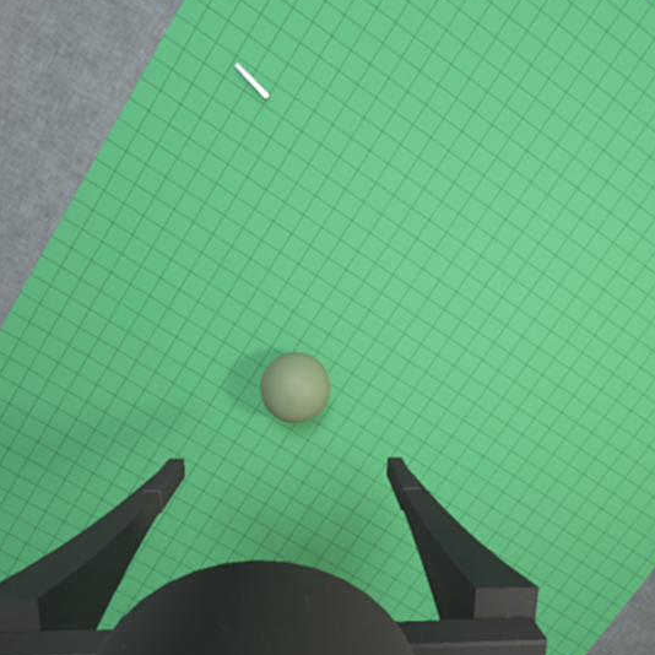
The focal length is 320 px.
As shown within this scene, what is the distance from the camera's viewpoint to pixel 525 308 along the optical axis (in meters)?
0.336

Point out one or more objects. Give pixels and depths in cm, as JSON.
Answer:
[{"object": "ball", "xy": [294, 386], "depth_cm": 26.7}]

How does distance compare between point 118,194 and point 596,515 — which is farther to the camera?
point 596,515

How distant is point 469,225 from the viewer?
324mm

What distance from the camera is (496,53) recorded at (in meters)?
0.308

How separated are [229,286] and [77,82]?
1.298 meters

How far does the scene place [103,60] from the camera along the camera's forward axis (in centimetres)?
104.3

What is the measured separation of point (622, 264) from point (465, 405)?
0.220 meters

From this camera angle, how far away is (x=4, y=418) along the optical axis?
0.324 m

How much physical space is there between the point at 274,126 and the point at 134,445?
35.7cm

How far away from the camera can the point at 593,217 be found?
1.080 ft

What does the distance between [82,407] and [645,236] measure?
0.615 m

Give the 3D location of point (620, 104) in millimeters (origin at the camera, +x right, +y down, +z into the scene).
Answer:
(291, -221, 318)

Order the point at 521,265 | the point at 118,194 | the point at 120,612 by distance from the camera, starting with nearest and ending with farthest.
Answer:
the point at 118,194 < the point at 521,265 < the point at 120,612

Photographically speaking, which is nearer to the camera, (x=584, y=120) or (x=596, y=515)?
(x=584, y=120)

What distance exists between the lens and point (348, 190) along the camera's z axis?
1.034 feet

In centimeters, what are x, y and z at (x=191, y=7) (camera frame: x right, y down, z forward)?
(-12.6, -29.7, 29.1)

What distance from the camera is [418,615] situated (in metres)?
0.371
